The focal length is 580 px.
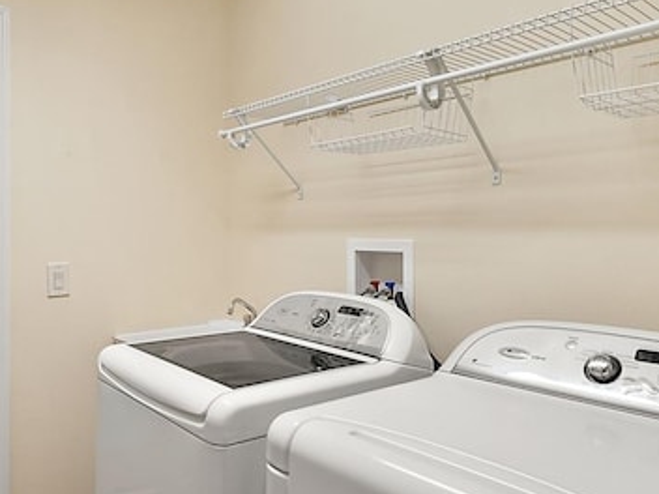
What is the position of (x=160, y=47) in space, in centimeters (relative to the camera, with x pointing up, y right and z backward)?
(86, -73, -240)

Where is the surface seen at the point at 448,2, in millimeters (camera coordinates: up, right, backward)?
(732, 350, -1730)

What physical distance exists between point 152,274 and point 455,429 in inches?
67.2

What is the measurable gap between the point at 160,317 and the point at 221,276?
36 centimetres

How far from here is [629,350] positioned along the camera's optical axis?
1207 millimetres

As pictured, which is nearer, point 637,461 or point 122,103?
point 637,461

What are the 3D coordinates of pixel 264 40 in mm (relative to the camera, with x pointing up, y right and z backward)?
(889, -282, -2421)

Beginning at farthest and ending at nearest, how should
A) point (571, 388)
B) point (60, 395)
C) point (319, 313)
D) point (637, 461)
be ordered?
1. point (60, 395)
2. point (319, 313)
3. point (571, 388)
4. point (637, 461)

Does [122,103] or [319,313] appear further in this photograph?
[122,103]

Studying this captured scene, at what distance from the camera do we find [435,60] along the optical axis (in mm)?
1468

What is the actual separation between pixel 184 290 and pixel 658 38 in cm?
191

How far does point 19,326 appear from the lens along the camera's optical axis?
2037mm

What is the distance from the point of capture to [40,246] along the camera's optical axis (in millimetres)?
2071

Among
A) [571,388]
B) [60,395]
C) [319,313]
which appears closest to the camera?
[571,388]

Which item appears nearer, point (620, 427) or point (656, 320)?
point (620, 427)

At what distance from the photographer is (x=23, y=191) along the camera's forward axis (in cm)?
202

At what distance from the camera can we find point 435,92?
1501mm

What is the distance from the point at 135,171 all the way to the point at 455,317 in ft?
4.66

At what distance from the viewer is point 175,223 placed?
2.46 meters

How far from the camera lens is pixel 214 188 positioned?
2.61 metres

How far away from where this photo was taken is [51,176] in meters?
2.09

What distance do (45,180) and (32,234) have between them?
21 cm

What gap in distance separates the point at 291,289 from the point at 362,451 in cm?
142
